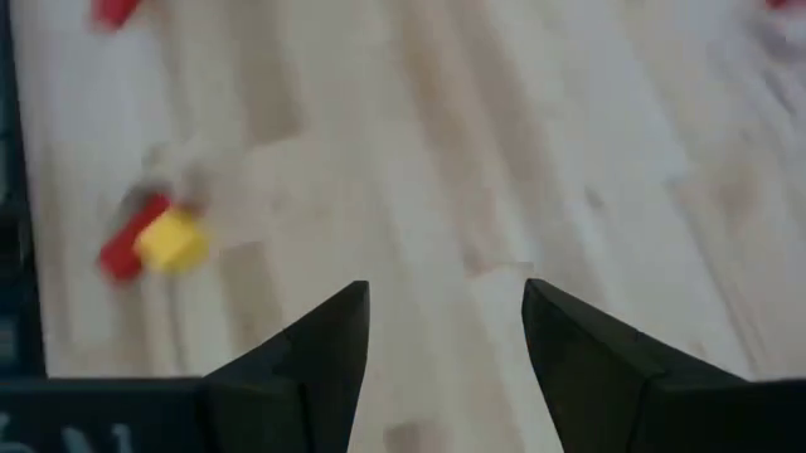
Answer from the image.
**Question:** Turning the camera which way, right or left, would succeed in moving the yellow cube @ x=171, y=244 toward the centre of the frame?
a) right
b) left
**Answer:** b

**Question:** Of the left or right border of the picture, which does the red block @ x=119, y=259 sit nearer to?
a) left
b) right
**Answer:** a

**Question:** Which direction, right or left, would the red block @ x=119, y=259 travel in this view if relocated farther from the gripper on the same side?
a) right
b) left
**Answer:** b

